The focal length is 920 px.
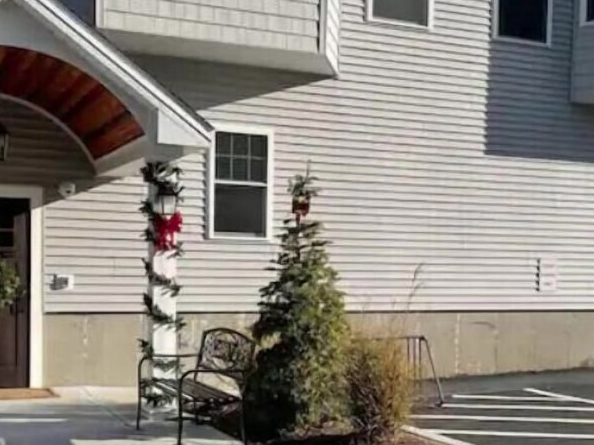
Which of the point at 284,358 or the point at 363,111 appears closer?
the point at 284,358

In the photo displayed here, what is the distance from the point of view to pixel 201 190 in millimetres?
10880

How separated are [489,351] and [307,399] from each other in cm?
591

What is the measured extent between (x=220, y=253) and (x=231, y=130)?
1.45 m

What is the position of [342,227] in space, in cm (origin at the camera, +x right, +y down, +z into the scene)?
(57, 7, 1169)

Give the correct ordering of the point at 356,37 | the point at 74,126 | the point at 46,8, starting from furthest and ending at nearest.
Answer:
the point at 356,37 → the point at 74,126 → the point at 46,8

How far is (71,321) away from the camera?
10.2 metres

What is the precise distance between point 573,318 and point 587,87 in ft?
10.6

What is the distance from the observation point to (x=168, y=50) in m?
10.3

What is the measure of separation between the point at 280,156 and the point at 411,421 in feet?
12.7

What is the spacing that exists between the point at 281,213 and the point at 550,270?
167 inches

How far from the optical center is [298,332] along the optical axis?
24.1 feet

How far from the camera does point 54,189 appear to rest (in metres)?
10.1

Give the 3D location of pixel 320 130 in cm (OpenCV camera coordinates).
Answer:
(29, -112, 1152)

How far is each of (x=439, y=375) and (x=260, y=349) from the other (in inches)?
200

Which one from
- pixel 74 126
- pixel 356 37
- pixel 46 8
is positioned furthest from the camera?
pixel 356 37

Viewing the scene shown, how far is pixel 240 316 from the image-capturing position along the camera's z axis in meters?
11.0

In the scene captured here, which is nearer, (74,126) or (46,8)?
(46,8)

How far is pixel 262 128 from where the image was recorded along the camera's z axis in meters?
11.2

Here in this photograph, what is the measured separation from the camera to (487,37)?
12.6m

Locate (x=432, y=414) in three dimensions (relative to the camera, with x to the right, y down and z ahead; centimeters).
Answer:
(140, 198, 941)

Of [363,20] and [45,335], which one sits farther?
[363,20]

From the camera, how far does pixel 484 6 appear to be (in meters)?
12.6
